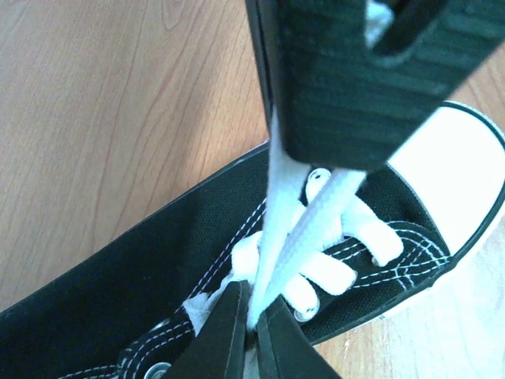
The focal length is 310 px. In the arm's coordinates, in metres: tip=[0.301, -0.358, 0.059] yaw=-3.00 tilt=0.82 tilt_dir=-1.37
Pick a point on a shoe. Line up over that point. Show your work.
Shoe: pixel (113, 319)
Where the gripper would land: (251, 302)
Error right in the image ≈ -0.053 m
Error up in the image ≈ -0.006 m
Image right, in the arm's axes = (cos(yaw), sin(yaw)) = (cos(-3.00), sin(-3.00)) = (-0.990, -0.141)
Image up, in the arm's axes = (-sin(yaw), cos(yaw)) = (0.141, -0.990)
Move = error right × image right + error up × image up = -0.053 × (-0.990, -0.141) + (-0.006) × (0.141, -0.990) = (0.052, 0.013) m
Goal = tip + move = (0.301, -0.358) + (0.052, 0.013) = (0.353, -0.345) m
Length of the move = √(0.052² + 0.013²) = 0.054 m
Lined up already (within 0.02 m)? 0.054 ≥ 0.02, so no
